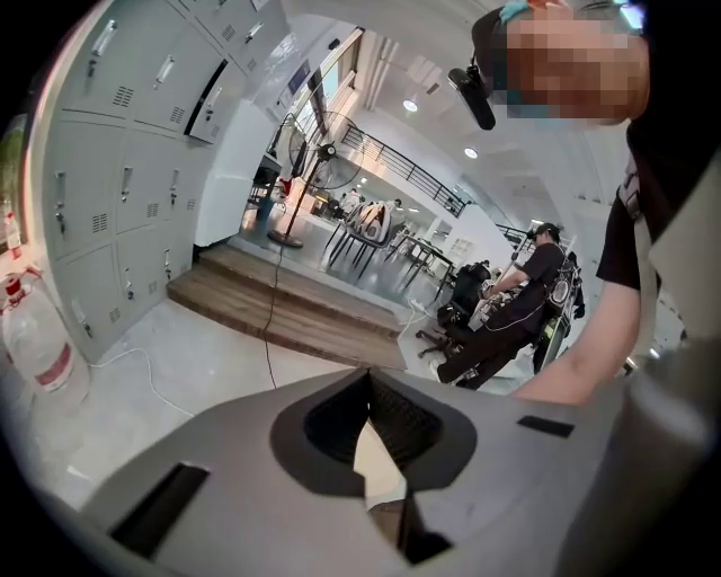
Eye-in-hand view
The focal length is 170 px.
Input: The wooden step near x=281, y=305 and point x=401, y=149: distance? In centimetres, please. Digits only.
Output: 689.5
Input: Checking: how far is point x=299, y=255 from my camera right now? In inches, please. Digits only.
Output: 64.4
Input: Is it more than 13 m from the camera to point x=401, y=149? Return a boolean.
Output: false
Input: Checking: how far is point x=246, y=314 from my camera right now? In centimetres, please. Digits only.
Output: 92.7
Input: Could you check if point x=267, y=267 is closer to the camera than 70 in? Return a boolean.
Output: true
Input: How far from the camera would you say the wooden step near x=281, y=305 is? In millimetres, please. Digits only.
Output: 1160
